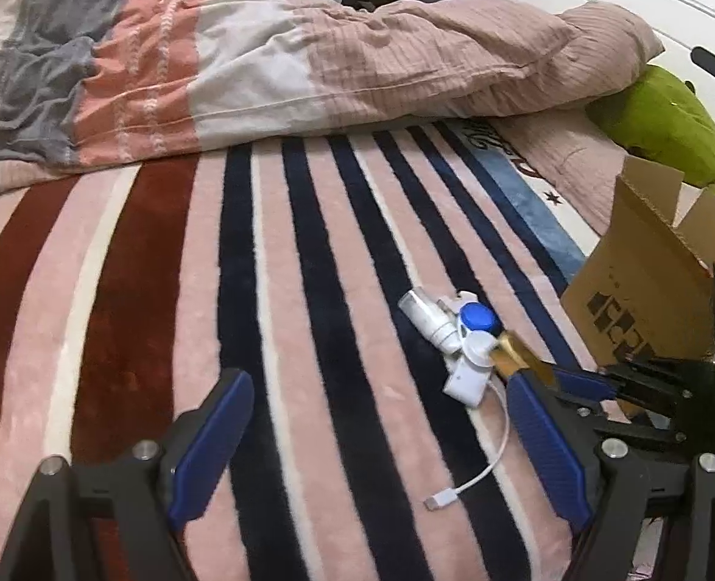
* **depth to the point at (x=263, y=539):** 17 centimetres.
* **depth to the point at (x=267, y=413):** 23 centimetres.
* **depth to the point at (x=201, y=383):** 23 centimetres.
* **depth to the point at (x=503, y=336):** 26 centimetres.
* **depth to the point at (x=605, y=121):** 59 centimetres.
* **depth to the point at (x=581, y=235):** 45 centimetres.
